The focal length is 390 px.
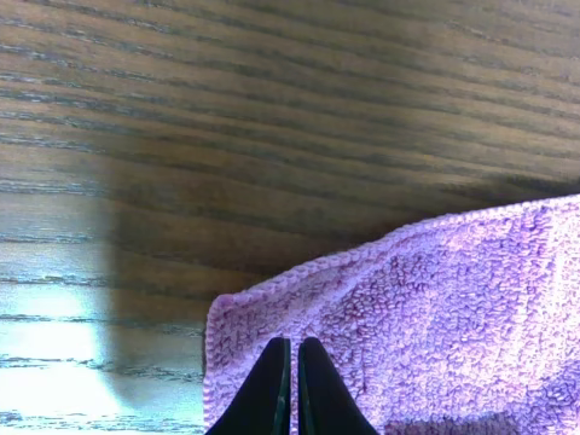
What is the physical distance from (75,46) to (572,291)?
0.527ft

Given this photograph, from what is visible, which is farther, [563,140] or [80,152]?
[563,140]

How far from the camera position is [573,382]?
0.424 ft

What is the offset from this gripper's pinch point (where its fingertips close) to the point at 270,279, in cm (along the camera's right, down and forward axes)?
(-0.5, -1.7, 1.4)

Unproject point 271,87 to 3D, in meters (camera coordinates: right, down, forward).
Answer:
(-0.005, -0.034, 0.103)

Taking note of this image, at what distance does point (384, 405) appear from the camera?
11.7cm

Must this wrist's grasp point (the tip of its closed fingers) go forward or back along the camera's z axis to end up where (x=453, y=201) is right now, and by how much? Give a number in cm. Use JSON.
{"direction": "forward", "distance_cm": 2.6}

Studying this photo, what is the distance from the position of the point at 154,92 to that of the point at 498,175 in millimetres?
105

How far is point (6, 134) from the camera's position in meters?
0.089

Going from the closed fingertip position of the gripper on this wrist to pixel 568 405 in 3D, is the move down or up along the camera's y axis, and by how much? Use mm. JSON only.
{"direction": "down", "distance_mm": 29}

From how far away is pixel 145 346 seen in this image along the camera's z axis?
0.340 ft

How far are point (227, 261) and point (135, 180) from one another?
0.103 ft

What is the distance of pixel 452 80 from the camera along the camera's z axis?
0.116 m

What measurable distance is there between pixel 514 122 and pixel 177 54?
10.3cm

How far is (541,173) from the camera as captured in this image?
0.421 ft

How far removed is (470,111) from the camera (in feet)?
0.389

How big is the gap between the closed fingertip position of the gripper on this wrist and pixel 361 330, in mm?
28

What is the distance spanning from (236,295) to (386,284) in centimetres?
4.3

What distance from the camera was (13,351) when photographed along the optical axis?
9.6 cm

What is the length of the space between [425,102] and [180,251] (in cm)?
8.2

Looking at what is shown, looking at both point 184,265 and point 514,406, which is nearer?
point 184,265

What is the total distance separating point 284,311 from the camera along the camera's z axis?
107 millimetres

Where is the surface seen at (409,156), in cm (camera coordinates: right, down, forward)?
(3.5, -1.8, 11.5)

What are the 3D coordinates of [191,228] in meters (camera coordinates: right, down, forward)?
(-0.026, 0.003, 0.103)

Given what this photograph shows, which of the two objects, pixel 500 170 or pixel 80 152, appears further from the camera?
pixel 500 170
